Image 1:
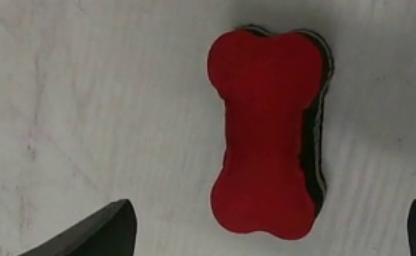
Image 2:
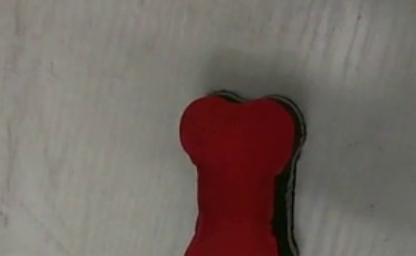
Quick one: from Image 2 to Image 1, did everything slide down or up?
up
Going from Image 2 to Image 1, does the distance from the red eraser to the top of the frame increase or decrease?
decrease
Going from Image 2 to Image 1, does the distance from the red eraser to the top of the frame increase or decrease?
decrease
